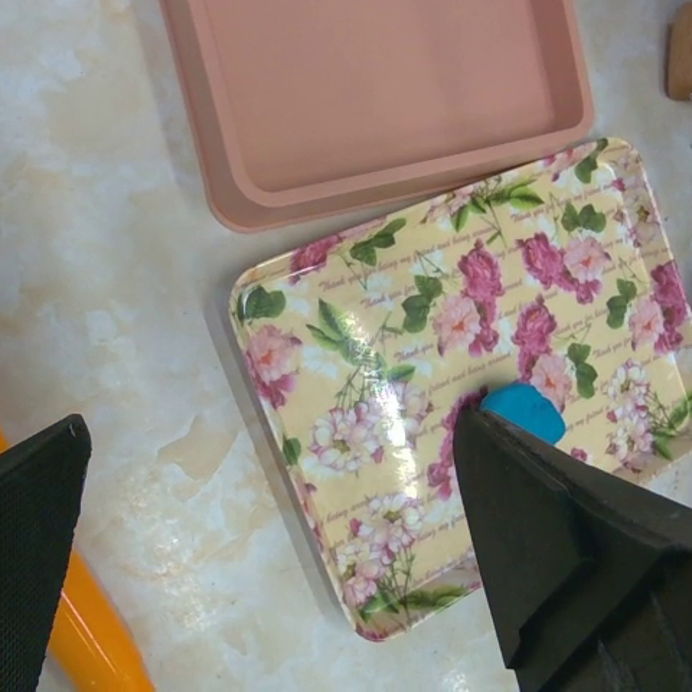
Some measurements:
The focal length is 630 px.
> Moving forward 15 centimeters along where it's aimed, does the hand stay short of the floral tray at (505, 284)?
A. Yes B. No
A. Yes
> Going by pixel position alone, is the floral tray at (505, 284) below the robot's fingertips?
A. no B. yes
A. no
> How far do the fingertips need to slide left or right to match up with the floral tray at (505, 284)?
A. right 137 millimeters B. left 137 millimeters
A. right 137 millimeters
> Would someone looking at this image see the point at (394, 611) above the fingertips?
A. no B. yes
A. no
